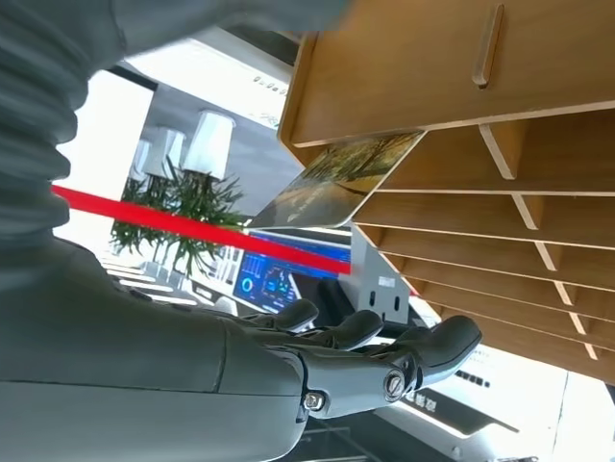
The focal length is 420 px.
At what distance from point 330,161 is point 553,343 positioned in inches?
6.19

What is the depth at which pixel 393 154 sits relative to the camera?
0.424ft

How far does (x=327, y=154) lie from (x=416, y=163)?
0.04m

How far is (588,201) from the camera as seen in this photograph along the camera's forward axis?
12.8 cm

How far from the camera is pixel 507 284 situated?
19.0 centimetres

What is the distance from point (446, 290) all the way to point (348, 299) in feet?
3.89

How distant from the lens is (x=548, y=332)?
19.1 centimetres

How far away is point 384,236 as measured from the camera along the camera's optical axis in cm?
22.8

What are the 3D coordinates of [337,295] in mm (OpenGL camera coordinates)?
(108, -222, -1431)

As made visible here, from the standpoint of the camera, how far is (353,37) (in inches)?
6.66

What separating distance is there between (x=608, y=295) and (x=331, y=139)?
12.8 centimetres

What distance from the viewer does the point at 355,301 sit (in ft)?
4.50

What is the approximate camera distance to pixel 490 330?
238 mm

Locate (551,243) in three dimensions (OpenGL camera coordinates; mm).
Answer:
(84, -4, -135)

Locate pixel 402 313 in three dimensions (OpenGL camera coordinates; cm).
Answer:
(33.2, -28.6, -141.6)

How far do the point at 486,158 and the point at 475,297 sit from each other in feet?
0.37

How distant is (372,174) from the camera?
0.12 m
